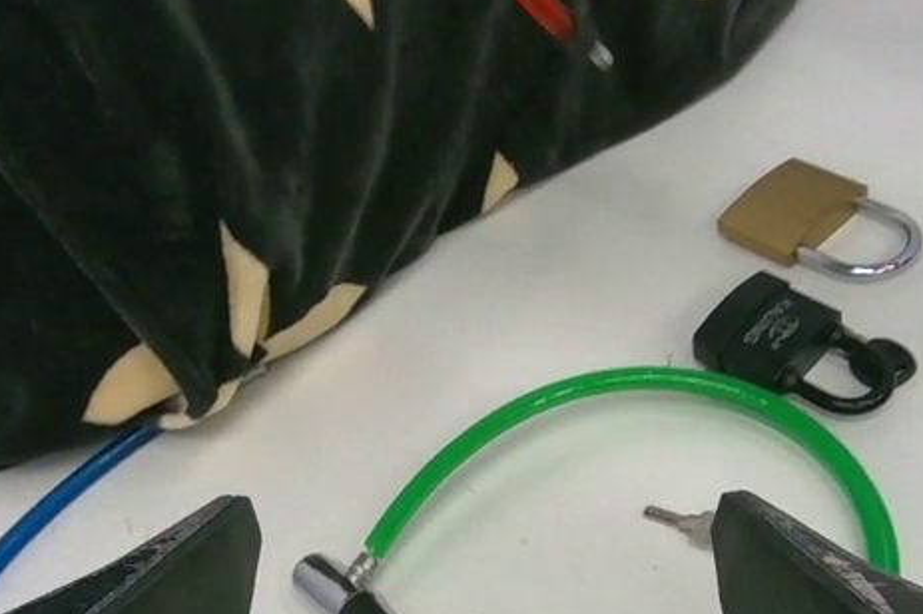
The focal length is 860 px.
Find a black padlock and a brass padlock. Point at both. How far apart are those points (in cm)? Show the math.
Black padlock: at (768, 333), depth ≈ 40.6 cm
Brass padlock: at (798, 204), depth ≈ 47.3 cm
Offset in the image plane ≈ 8.6 cm
Depth offset = 47.3 - 40.6 = 6.7 cm
Distance = √(offset in the image plane² + depth offset²) = √(8.6² + 6.7²) = 10.9 cm
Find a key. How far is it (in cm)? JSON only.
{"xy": [674, 523], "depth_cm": 38.3}
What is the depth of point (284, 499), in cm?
46.0
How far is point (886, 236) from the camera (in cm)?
45.6
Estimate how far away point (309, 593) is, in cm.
39.6
